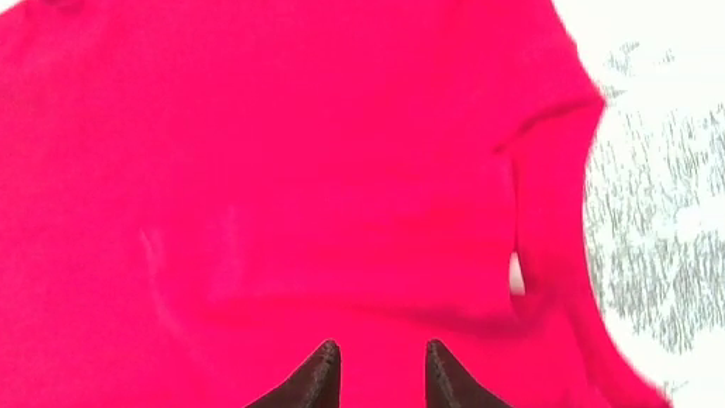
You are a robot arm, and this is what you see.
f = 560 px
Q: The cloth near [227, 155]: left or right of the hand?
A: left
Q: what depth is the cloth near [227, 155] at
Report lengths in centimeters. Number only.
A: 26.7
